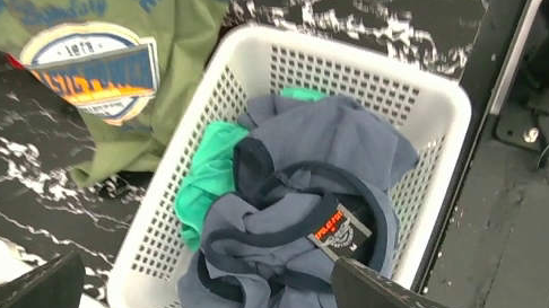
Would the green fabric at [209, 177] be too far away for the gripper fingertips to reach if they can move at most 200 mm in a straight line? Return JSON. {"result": true}
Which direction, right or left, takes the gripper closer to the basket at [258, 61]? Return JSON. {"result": "right"}
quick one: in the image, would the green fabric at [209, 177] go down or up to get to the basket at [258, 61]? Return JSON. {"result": "up"}
